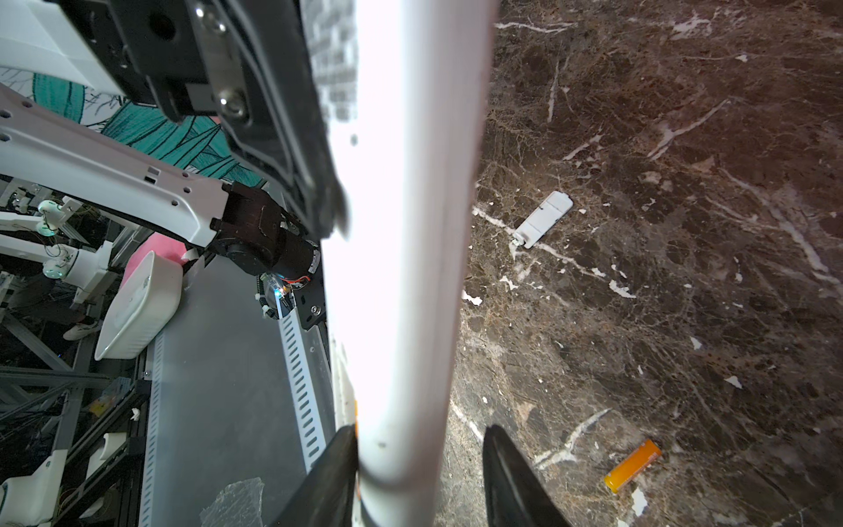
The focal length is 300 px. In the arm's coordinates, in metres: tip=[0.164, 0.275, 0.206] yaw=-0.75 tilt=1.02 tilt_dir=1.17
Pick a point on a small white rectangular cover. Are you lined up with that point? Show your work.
Small white rectangular cover: pixel (542, 218)
Where the gripper would land if lowered vertically: (529, 434)
Offset right in the image ≈ 0.047 m
Offset up in the image ≈ 0.183 m
Image right, in the arm's axes = (cos(yaw), sin(yaw)) = (cos(-0.75), sin(-0.75)) = (0.732, -0.682)
Image up, in the arm's axes = (-sin(yaw), cos(yaw)) = (0.682, 0.732)
Move = offset right × image right + offset up × image up = 0.047 × (0.732, -0.682) + 0.183 × (0.682, 0.732) = (0.159, 0.102) m
Target = tip + move = (0.164, 0.275) + (0.159, 0.102) = (0.323, 0.377) m
Length of the move = √(0.159² + 0.102²) = 0.189 m
Lined up (within 0.02 m)? 0.189 ≥ 0.02, so no
